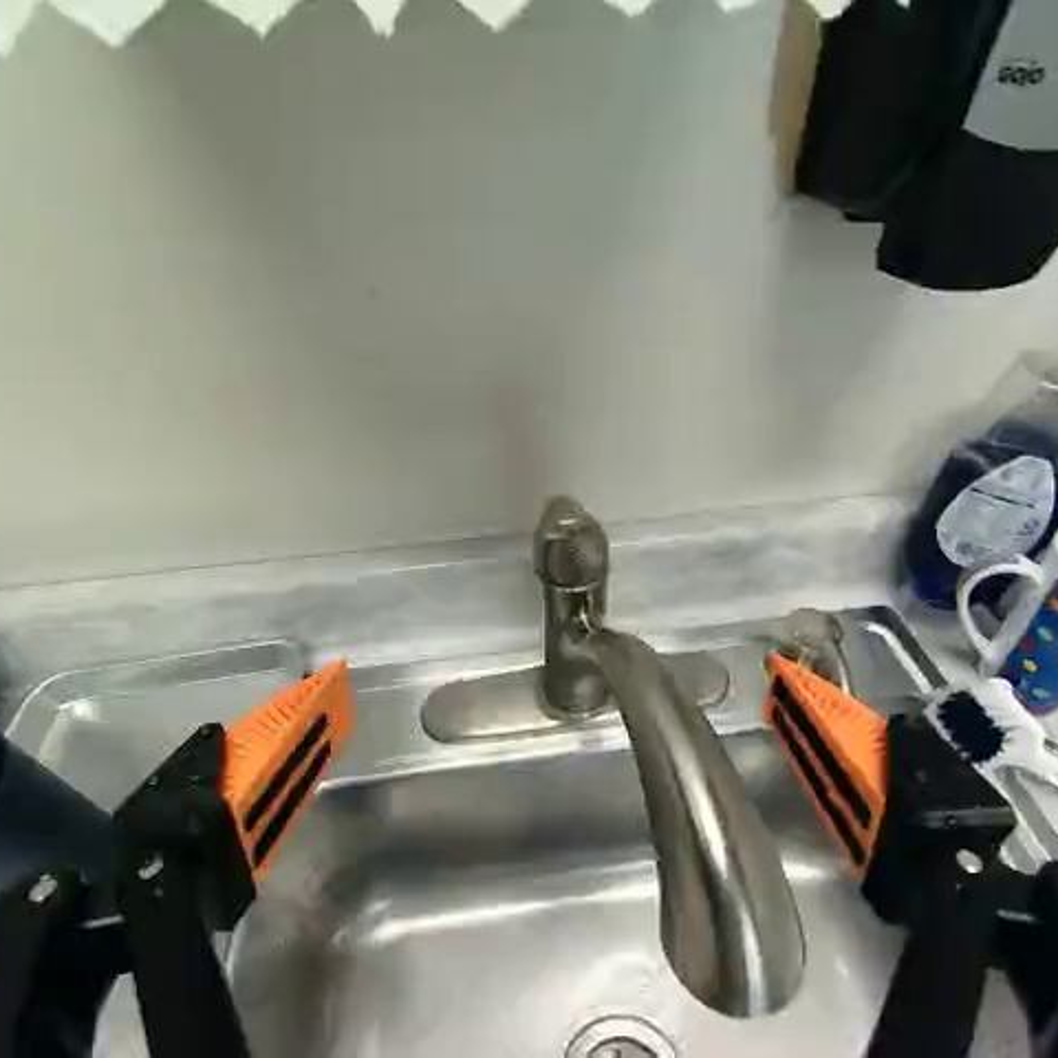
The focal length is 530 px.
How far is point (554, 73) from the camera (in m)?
0.25
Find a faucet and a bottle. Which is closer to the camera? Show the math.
Faucet: at (732, 931), depth ~ 17.6 cm
Bottle: at (1010, 483), depth ~ 37.4 cm
Comparison: 17.6 < 37.4
Closer to the camera: faucet
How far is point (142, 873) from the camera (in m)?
0.10
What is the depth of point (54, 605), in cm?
42.3
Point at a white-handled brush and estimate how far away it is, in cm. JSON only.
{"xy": [981, 717], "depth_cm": 37.1}
